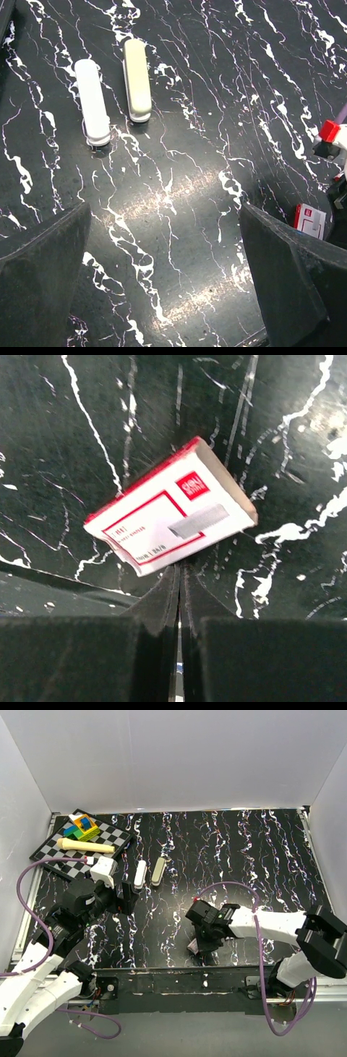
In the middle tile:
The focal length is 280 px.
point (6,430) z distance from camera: 123 mm
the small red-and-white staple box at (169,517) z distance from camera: 118 mm
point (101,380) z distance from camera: 101 mm
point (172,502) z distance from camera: 113 mm
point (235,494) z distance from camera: 109 mm
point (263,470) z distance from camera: 109 mm
